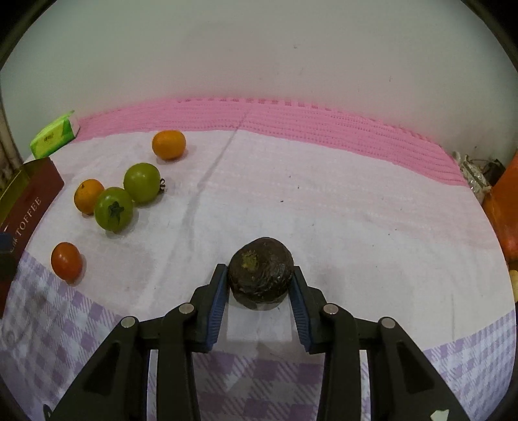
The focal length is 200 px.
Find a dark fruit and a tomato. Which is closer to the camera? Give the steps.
Dark fruit: at (261, 268), depth ≈ 10.3 cm
Tomato: at (114, 206), depth ≈ 12.5 cm
Depths: 10.3 < 12.5
Answer: dark fruit
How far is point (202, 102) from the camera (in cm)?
33.0
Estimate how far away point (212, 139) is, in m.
0.236
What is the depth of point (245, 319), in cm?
10.8
